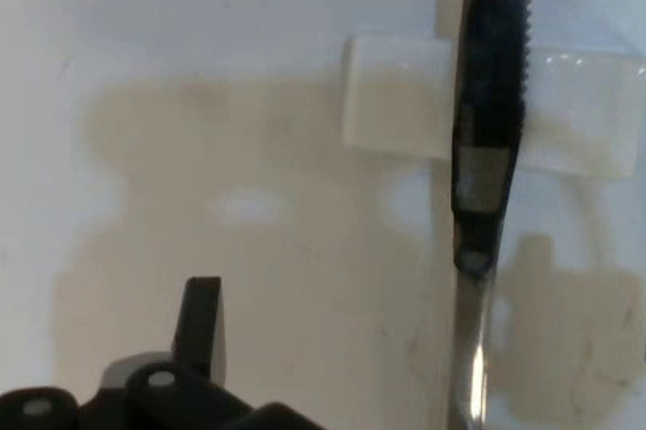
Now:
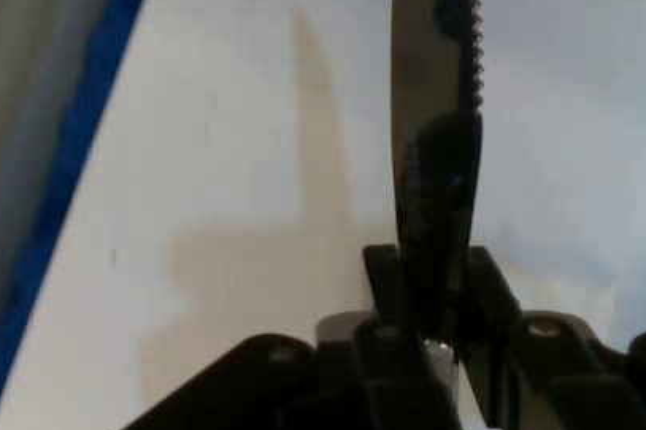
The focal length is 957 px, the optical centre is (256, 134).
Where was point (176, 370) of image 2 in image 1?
[50, 231]
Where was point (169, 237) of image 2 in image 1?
[23, 53]
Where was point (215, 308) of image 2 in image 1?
[95, 145]
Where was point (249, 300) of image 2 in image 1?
[142, 130]
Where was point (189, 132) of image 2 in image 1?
out of view
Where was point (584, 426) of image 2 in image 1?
on the gripper
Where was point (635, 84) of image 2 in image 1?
out of view
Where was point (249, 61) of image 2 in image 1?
out of view
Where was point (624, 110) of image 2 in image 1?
out of view
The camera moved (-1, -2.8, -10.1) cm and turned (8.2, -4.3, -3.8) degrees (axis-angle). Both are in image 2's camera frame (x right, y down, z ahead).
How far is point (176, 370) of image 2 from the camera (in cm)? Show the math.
Match in image 1: (50, 231)
Lens distortion: small
Corrected for the turn = (50, 231) rotated by (-8.2, 4.3, 3.8) degrees = (110, 358)
Shift in x = 110 - 176 = -66 px
Pixels from centre = 110 - 256 = -146 px
Depth = (focal length · move right - pixels from centre · move ahead) / shift = (957 · (-1) - (-146) · (-10.1)) / (-66) = (-957 - 1474.6) / (-66) = -2431.6 / (-66) = 36.8 cm
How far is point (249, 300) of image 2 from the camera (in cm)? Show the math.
Match in image 1: (142, 130)
Lens distortion: small
Corrected for the turn = (142, 130) rotated by (-8.2, 4.3, 3.8) degrees = (210, 262)
Shift in x = 210 - 249 = -39 px
Pixels from centre = 210 - 256 = -46 px
Depth = (focal length · move right - pixels from centre · move ahead) / shift = (957 · (-1) - (-46) · (-10.1)) / (-39) = (-957 - 464.6) / (-39) = -1421.6 / (-39) = 36.5 cm
